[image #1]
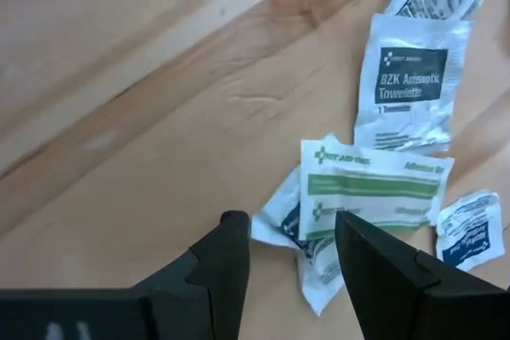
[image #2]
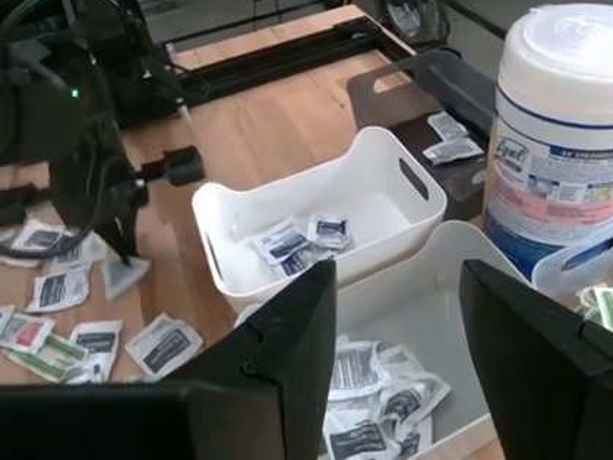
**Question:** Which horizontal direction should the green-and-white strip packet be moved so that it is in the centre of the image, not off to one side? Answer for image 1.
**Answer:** left

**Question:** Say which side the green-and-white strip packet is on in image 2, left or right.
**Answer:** left

